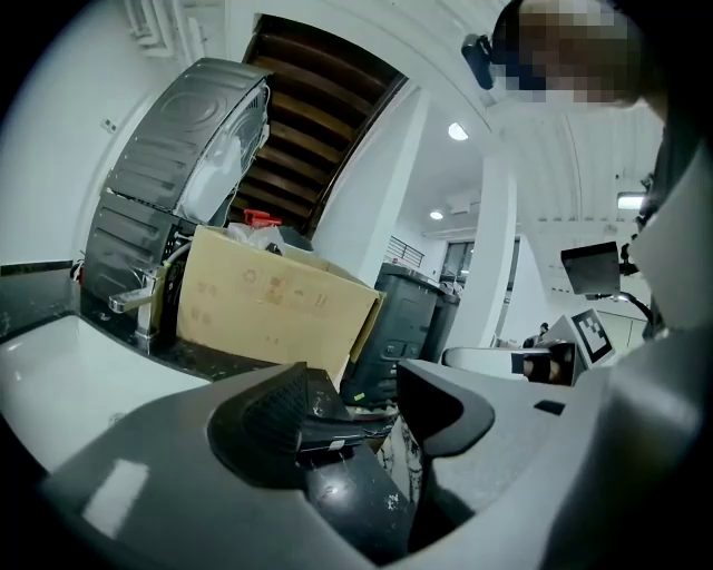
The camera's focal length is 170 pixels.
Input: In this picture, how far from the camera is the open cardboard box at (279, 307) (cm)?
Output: 39.1 centimetres
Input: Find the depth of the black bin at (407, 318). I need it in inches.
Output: 39.5 inches
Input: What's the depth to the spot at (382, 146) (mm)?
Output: 1047 millimetres
